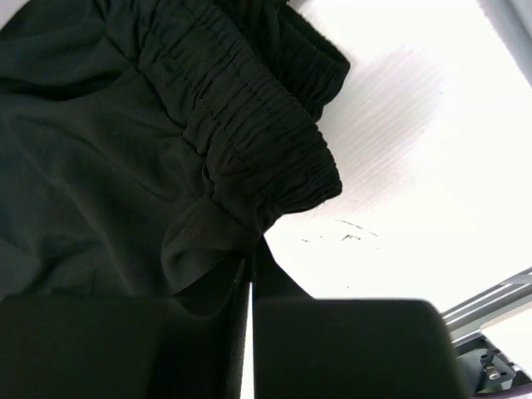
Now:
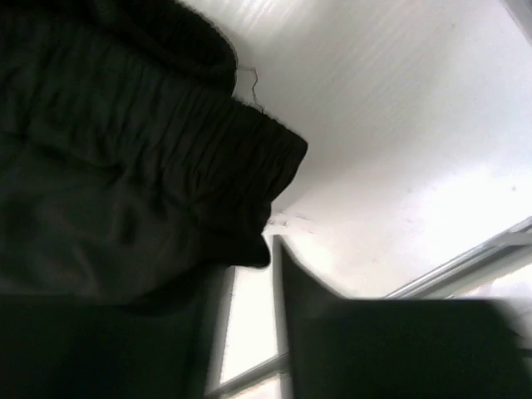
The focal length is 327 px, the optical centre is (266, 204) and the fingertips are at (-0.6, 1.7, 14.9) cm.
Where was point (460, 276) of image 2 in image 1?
[495, 309]
